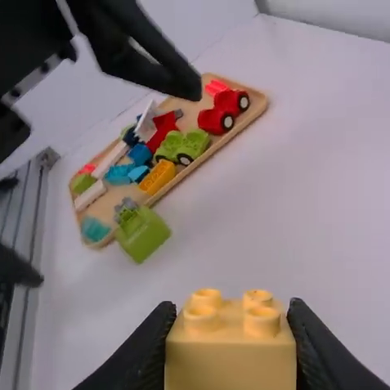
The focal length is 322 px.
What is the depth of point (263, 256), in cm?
34.8
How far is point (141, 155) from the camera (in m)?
0.559
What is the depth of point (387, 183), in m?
0.334
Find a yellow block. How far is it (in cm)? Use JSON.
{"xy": [230, 347], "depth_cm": 7.3}
